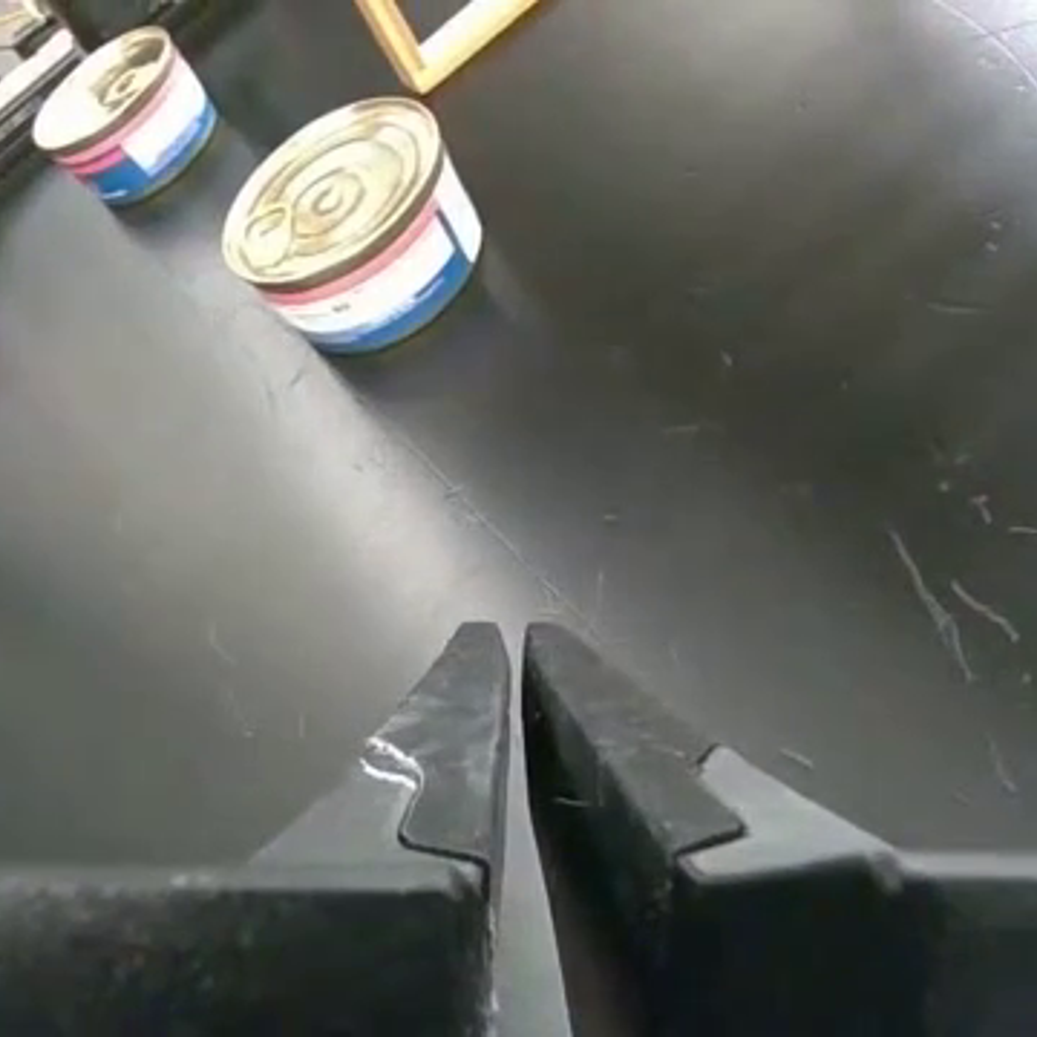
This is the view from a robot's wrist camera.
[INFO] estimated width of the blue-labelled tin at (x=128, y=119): 8.2 cm
